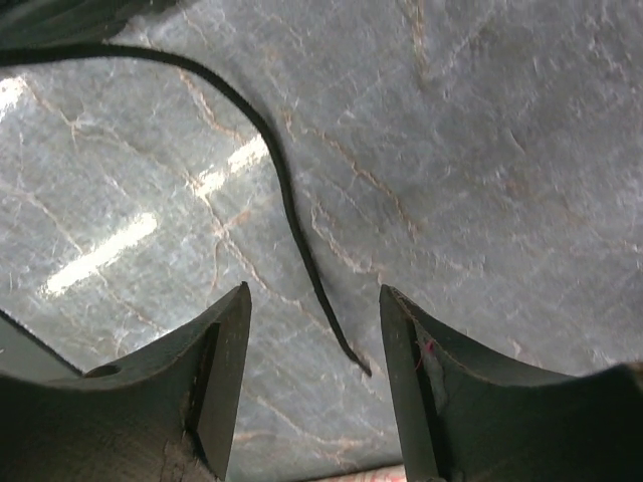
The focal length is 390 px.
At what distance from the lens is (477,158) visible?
14.6 centimetres

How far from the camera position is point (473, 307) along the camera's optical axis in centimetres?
18.4

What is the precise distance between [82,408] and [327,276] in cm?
13.8

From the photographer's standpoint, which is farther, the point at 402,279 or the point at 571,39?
the point at 402,279

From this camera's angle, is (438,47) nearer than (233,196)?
Yes

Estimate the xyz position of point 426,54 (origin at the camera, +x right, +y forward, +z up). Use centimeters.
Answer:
(3.5, 12.9, 6.2)

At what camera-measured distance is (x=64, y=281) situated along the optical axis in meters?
0.20

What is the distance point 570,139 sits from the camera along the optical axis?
14.0 cm

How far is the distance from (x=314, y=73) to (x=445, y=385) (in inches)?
4.25

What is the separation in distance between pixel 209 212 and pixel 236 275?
3.4 cm

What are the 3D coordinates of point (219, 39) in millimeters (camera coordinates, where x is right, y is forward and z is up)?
(-34, 132, 68)

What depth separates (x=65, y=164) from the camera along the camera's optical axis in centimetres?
16.0

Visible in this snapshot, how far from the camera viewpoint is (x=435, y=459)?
80 millimetres

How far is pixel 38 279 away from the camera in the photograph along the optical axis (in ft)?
0.64

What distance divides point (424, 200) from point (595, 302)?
97 millimetres

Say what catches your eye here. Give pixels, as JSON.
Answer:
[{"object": "thin black lace", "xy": [299, 240]}]

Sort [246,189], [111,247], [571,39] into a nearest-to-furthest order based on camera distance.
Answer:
1. [571,39]
2. [246,189]
3. [111,247]

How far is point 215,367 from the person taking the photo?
9.8 cm
